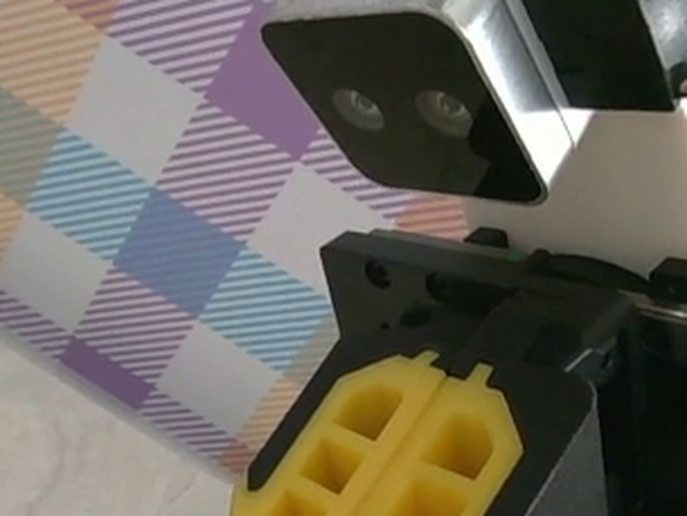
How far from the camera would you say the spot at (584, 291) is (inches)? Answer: About 6.1 in
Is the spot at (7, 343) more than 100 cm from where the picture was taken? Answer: No
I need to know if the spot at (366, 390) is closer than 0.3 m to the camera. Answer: Yes
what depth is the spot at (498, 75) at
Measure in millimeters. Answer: About 126 mm
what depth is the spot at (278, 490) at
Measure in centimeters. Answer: About 14.7 cm
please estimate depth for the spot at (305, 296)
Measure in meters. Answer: About 0.735 m
